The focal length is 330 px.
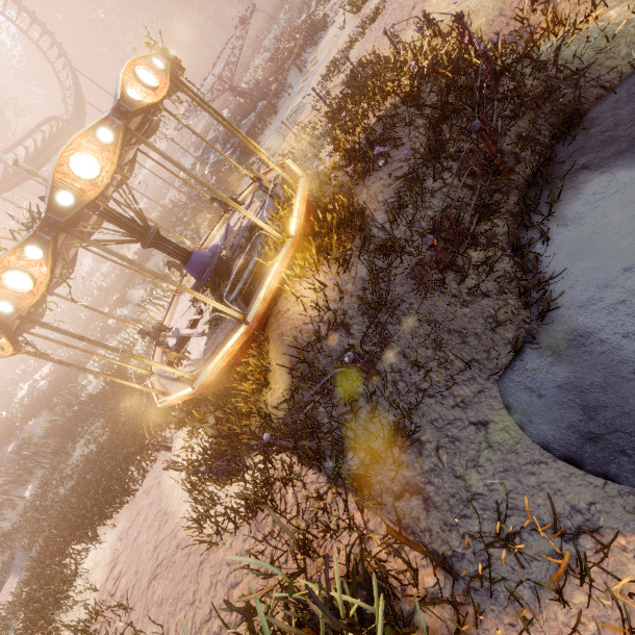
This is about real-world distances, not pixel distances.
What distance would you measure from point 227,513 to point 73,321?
3905 cm

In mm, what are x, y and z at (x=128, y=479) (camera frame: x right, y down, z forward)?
(-5331, 4578, 9573)

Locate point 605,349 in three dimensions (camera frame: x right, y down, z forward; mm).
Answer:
(3303, 364, 3757)

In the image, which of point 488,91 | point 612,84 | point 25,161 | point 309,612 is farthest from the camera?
point 25,161

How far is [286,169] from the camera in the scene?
956 centimetres

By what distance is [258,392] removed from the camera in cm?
731

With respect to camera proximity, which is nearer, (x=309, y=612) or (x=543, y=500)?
(x=543, y=500)

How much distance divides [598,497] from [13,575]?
61.5 feet

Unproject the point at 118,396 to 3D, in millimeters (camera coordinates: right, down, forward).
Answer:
(-9032, 3568, 15342)

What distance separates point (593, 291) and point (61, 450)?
67.1 feet

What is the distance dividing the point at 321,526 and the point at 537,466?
2917 mm

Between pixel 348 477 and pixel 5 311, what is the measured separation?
5910 mm

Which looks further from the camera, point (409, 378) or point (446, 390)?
point (409, 378)

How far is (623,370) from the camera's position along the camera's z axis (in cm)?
356

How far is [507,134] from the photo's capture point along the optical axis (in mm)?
5676

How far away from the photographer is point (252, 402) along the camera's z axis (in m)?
7.09

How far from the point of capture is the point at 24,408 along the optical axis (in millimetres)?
27117

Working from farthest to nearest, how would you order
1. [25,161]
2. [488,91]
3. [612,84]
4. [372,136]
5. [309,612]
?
[25,161], [372,136], [488,91], [612,84], [309,612]

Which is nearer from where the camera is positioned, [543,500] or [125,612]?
[543,500]

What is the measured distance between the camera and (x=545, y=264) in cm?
467

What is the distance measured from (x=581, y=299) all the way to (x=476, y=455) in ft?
7.80

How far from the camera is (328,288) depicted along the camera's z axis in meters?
6.15

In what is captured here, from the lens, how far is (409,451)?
14.8ft
